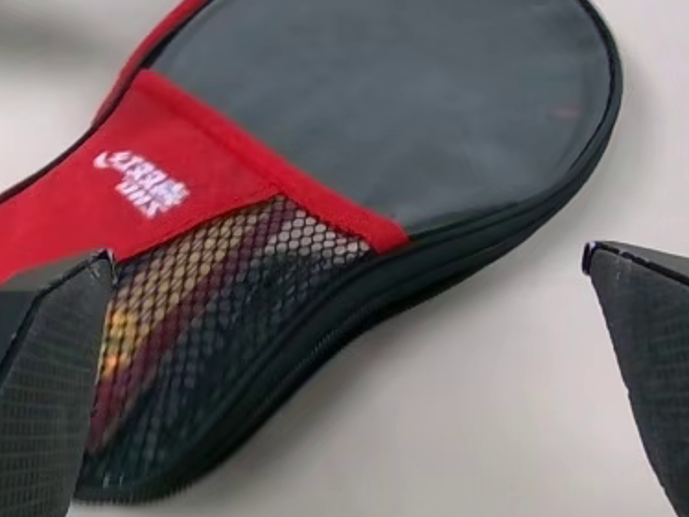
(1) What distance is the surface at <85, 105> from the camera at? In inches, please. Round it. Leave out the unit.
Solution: 11
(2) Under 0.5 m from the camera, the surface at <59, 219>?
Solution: yes
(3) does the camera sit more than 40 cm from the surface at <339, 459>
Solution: no
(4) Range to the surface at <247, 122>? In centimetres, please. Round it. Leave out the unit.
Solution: 24
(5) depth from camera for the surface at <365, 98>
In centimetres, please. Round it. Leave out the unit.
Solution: 25
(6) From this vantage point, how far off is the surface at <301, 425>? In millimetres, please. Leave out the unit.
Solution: 213
